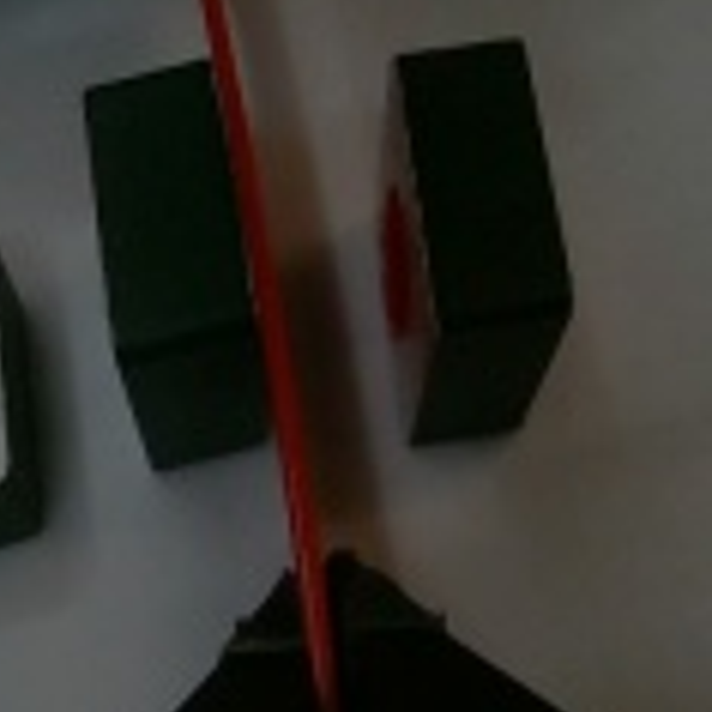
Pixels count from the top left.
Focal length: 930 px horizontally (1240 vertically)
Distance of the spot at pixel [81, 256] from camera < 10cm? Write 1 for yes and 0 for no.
0
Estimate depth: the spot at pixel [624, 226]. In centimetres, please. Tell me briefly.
Somewhere near 17.7cm.
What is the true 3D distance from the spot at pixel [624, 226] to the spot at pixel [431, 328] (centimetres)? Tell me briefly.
Close to 6.3cm.
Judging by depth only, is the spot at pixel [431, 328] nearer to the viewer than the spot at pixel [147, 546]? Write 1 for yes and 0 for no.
1
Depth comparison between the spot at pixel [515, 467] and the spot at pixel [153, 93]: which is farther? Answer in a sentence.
The spot at pixel [515, 467] is more distant.
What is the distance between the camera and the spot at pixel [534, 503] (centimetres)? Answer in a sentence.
I'd estimate 15.8cm.
